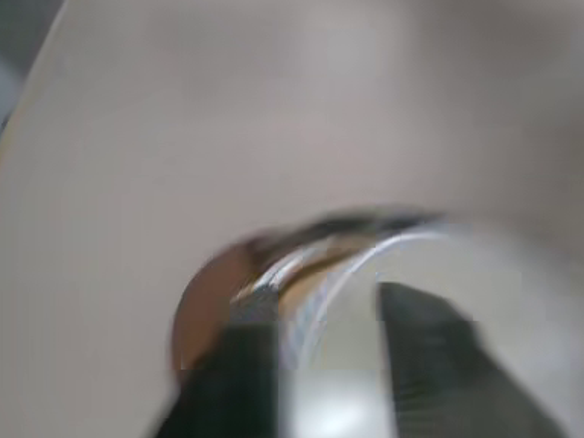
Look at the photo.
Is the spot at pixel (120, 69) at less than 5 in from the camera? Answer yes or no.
no
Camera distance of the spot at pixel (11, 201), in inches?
9.7 in
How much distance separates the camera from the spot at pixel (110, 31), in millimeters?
262 mm
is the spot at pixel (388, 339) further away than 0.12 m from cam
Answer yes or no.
no
